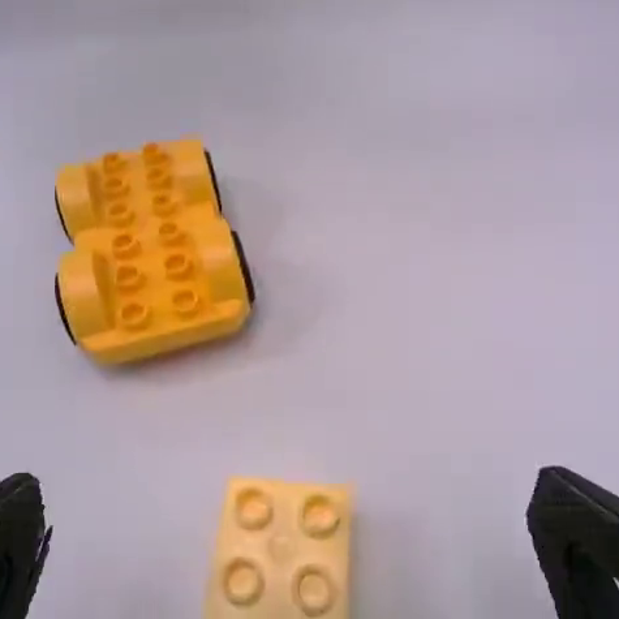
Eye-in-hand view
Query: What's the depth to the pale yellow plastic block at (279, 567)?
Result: Around 4.6 inches.
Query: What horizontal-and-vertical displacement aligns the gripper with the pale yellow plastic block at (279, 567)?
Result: 0.1 inches to the left, 1.2 inches down.
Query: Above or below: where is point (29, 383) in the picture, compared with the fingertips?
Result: Above.
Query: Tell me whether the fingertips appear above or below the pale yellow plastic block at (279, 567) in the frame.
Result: Above.
